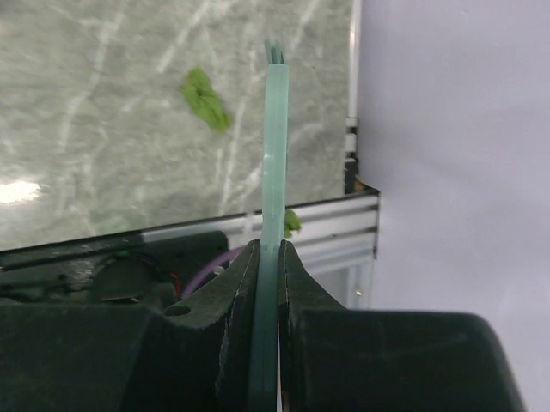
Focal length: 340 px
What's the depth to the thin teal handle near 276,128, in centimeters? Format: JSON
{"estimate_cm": 13.3}
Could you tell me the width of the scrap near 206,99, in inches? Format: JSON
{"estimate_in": 1.1}
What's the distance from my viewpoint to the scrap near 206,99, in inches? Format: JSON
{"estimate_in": 11.9}
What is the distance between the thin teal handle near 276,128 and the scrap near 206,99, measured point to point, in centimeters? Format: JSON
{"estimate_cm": 19.2}
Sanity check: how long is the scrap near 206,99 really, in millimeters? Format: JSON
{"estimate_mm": 59}
